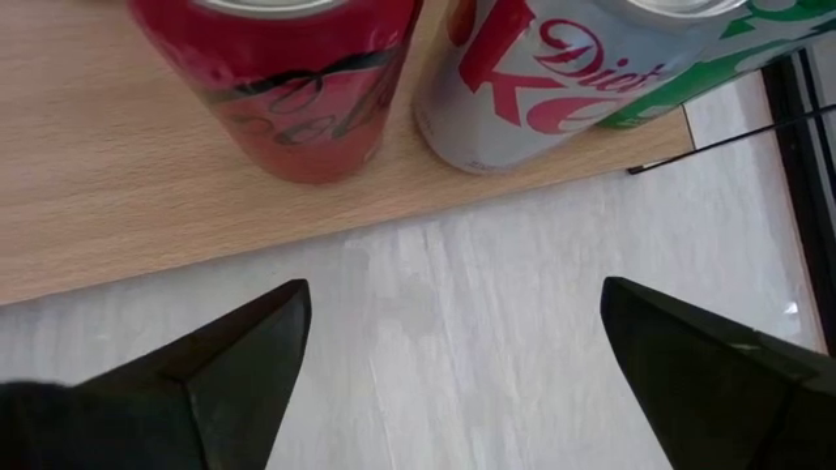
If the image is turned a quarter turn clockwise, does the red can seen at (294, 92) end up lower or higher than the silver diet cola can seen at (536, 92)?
higher

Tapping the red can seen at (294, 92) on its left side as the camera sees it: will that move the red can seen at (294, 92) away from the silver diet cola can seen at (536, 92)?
no

